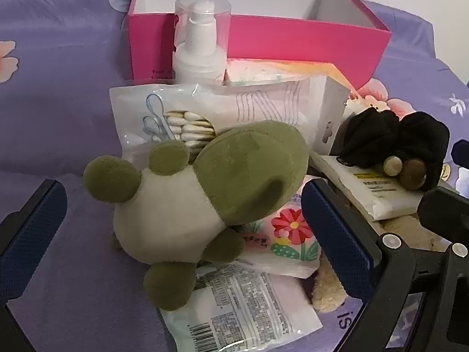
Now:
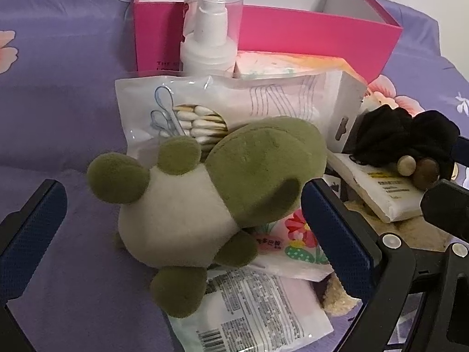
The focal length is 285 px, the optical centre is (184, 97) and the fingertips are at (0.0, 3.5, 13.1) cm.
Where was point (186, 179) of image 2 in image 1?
[175, 180]
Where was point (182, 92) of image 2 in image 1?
[171, 99]
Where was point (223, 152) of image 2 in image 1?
[209, 154]
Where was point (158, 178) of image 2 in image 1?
[148, 179]
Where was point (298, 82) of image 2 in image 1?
[283, 88]
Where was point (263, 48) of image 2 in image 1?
[253, 55]
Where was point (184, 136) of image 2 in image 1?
[174, 141]
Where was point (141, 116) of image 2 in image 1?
[134, 122]
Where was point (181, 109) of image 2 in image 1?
[171, 115]
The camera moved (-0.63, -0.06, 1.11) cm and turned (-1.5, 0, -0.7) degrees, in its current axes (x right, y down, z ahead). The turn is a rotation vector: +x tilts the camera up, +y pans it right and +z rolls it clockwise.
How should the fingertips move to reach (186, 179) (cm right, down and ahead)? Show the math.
Same point in image 1: (175, 180)
Lens distortion: small
Without the rotation = (175, 180) rotated by (1.5, 0, 0.7) degrees = (174, 172)
Disparity in x = 174 - 186 = -12 px
Pixels from centre = 174 - 184 = -10 px
Depth = (focal length × move right - pixels from centre × move ahead) / disparity = (285 × (-0.63) - (-10) × 1.11) / (-12) = (-179.55 - (-11.1)) / (-12) = -168.45 / (-12) = 14.0 cm
Right of the camera = (x - centre x) × depth / focal length = (186 - 184) × 14.0 / 285 = 0.1 cm
Down from the camera = (y - centre y) × depth / focal length = (179 - 97) × 14.0 / 285 = 4.0 cm
Offset = (right, down, depth) - fingertips = (0.1, 4.0, 14.0) - (0.0, 3.5, 13.1) = (0.1, 0.5, 0.9) cm
Is that point where the fingertips would close? maybe
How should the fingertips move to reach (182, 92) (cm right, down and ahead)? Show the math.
Same point in image 1: (171, 99)
Lens distortion: small
Without the rotation = (171, 99) rotated by (1.5, 0, 0.7) degrees = (171, 91)
Disparity in x = 171 - 182 = -11 px
Pixels from centre = 171 - 184 = -13 px
Depth = (focal length × move right - pixels from centre × move ahead) / disparity = (285 × (-0.63) - (-13) × 1.11) / (-11) = (-179.55 - (-14.43)) / (-11) = -165.12 / (-11) = 15.0 cm
Right of the camera = (x - centre x) × depth / focal length = (182 - 184) × 15.0 / 285 = -0.1 cm
Down from the camera = (y - centre y) × depth / focal length = (92 - 97) × 15.0 / 285 = -0.3 cm
Offset = (right, down, depth) - fingertips = (-0.1, -0.3, 15.0) - (0.0, 3.5, 13.1) = (-0.1, -3.8, 1.9) cm
Is that point where the fingertips would close? no
